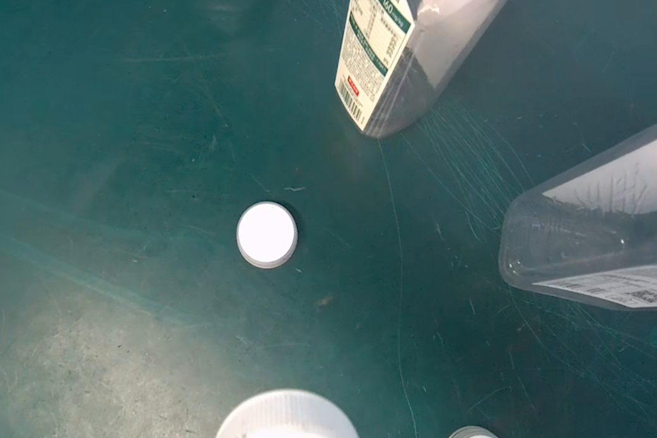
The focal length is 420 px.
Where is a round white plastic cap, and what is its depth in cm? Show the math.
Position in the image: (267, 232)
Edges: (266, 202), (266, 267)
Span in pixels = 267 − 202 = 65 px
Actual span ≈ 4.1 cm
Depth = focal length × actual span / span in pixels = 420 × 4.1 / 65 = 26.5 cm
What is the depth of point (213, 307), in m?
0.283
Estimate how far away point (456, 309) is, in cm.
28.2
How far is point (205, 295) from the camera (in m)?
0.284
